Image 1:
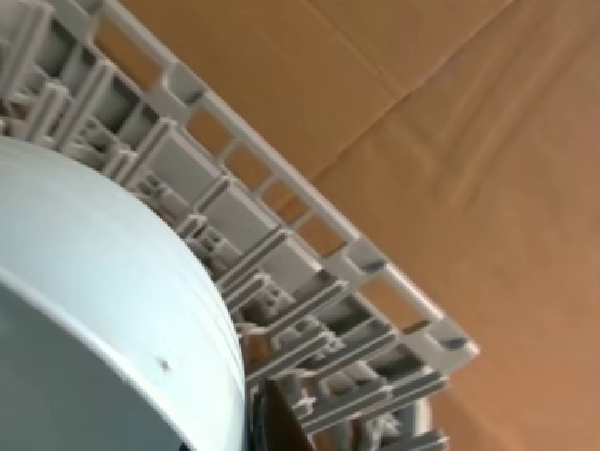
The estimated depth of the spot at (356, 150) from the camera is 18 inches.
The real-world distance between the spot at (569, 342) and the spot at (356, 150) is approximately 10 inches.
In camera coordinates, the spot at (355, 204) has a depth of 19 inches.
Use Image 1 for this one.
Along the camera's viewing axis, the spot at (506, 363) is 20 inches out.
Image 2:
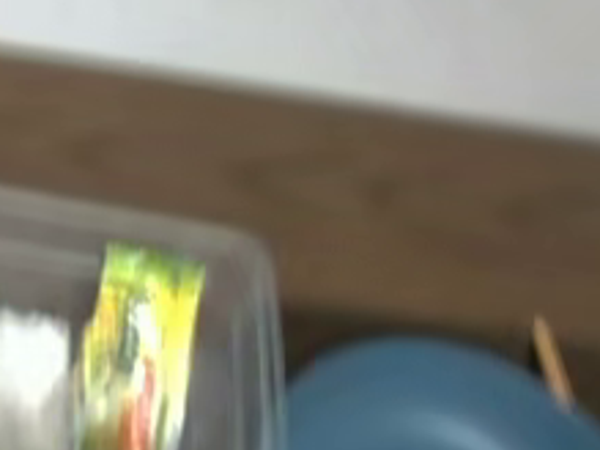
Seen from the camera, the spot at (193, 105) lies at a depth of 25 inches.
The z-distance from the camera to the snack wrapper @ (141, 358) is 16 inches.
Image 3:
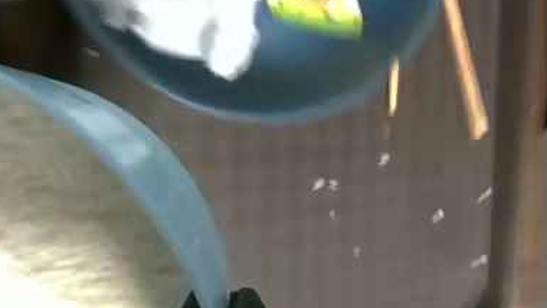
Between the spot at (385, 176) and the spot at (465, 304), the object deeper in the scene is the spot at (465, 304).
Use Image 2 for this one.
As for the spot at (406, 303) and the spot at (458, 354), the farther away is the spot at (406, 303).
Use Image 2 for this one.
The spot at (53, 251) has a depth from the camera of 16 inches.
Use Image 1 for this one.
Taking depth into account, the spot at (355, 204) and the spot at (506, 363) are 9 inches apart.
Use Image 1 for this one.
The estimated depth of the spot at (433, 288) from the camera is 20 inches.
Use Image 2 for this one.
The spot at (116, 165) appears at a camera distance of 22 inches.
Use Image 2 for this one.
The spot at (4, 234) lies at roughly 16 inches from the camera.
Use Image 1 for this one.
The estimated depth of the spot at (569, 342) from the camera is 19 inches.
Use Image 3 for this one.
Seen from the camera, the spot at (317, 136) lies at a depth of 11 inches.
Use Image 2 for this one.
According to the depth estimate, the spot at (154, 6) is 24 inches from the camera.
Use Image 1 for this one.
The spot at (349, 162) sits 18 inches from the camera.
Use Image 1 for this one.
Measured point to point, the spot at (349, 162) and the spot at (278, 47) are 5 inches apart.
